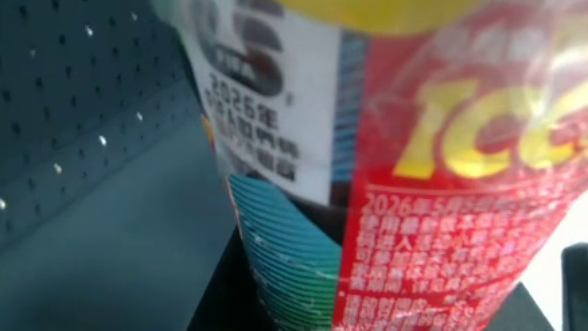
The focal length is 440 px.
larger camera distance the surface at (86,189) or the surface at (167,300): the surface at (86,189)
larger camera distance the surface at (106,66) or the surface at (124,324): the surface at (106,66)
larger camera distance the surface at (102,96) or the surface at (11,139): the surface at (102,96)
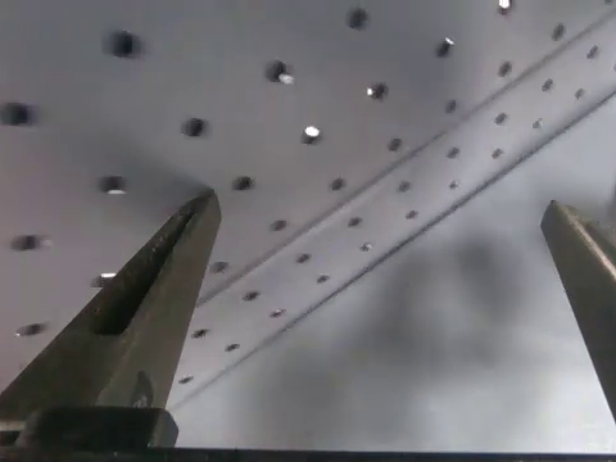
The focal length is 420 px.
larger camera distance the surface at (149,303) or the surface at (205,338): the surface at (205,338)
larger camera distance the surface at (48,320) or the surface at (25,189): the surface at (48,320)
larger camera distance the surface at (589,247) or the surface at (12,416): the surface at (589,247)
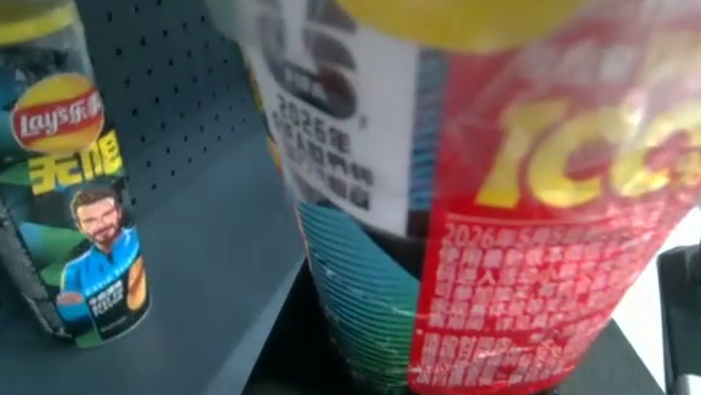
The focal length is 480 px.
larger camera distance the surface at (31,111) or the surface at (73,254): the surface at (73,254)
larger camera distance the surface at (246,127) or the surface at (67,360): the surface at (246,127)
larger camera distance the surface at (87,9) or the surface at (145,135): the surface at (145,135)
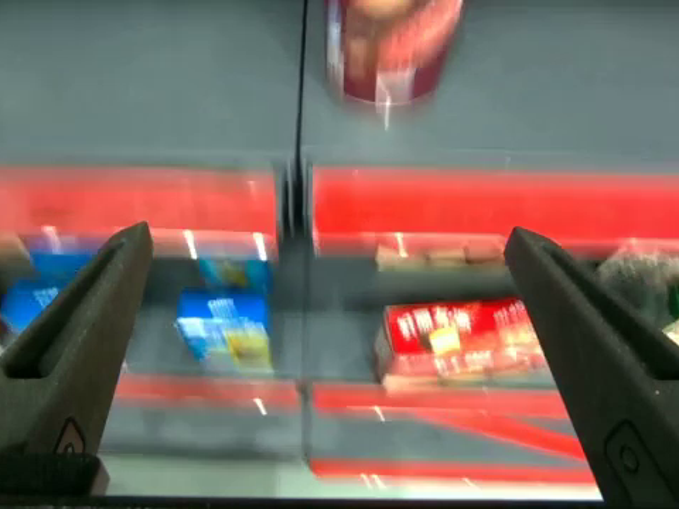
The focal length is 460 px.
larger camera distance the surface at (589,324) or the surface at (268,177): the surface at (268,177)
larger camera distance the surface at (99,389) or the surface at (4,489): the surface at (99,389)
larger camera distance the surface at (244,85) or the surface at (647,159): the surface at (244,85)
